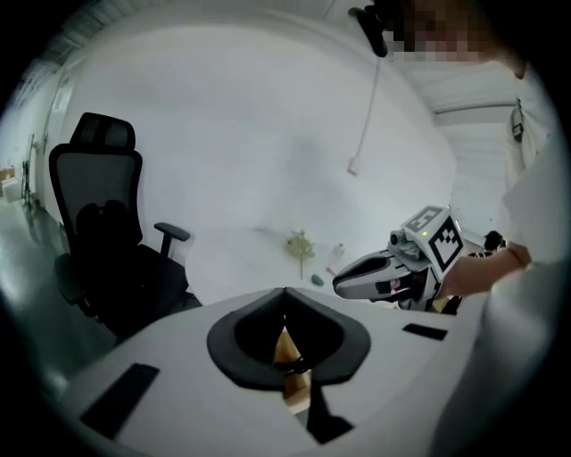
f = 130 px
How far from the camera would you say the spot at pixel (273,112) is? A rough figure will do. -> 24 inches
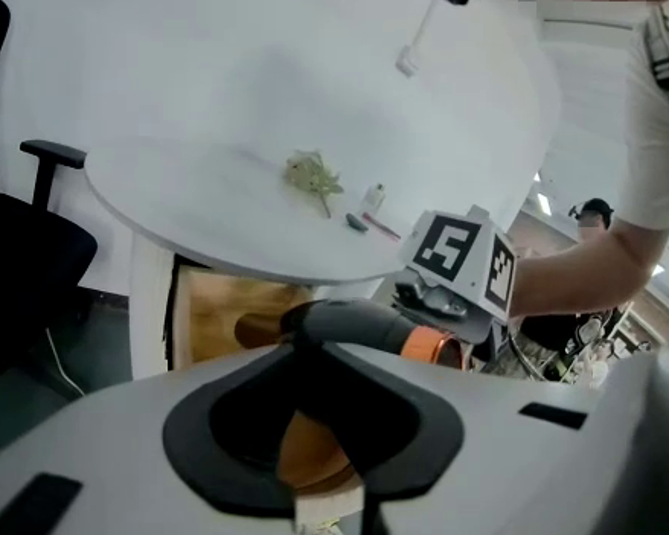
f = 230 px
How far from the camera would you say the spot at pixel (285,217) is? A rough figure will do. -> 13 inches
